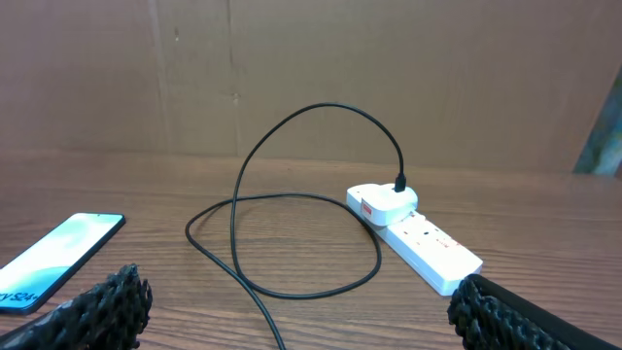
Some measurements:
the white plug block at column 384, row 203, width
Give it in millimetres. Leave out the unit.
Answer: 55
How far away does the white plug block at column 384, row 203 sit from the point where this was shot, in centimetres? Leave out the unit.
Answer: 38.8
